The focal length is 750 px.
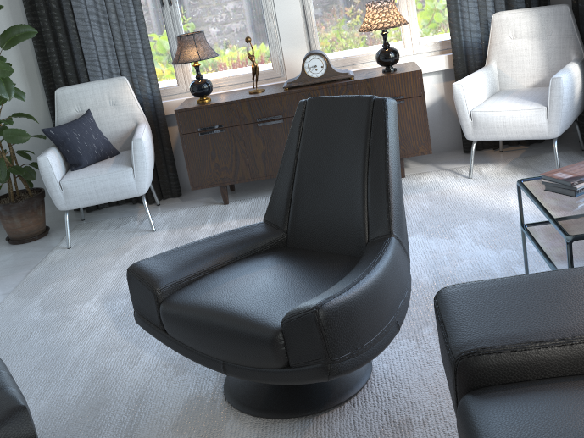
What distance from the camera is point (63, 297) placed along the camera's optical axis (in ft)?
11.3

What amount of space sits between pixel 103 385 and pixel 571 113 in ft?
8.64

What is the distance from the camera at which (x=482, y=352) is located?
1.62m

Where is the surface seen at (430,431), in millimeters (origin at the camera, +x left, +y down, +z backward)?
(-370, 568, -2049)

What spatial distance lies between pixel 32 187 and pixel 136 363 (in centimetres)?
261

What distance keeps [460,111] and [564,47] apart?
70cm

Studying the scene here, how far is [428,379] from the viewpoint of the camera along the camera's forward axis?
2.28m

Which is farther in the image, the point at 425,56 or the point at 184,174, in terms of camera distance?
the point at 184,174

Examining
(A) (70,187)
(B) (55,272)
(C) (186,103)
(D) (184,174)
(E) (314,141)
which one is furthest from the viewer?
(D) (184,174)

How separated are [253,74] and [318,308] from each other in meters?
2.65

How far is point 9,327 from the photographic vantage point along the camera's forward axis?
3.19m

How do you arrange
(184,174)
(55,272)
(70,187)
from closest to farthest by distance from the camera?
(55,272) < (70,187) < (184,174)

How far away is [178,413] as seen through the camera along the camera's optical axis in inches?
92.0

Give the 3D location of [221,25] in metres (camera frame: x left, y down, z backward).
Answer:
(0.43, -1.19, -4.55)

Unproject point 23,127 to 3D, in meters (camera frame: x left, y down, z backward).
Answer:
(1.73, -0.59, -4.80)

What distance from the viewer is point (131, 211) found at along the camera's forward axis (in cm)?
465

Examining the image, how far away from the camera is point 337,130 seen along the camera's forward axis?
8.05 ft

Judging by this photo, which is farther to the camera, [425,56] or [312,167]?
[425,56]

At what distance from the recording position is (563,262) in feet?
7.66

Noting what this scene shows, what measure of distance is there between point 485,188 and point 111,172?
1985 mm

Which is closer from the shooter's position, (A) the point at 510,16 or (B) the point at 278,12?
(A) the point at 510,16

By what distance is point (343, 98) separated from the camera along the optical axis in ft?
8.03

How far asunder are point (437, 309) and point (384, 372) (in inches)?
24.1
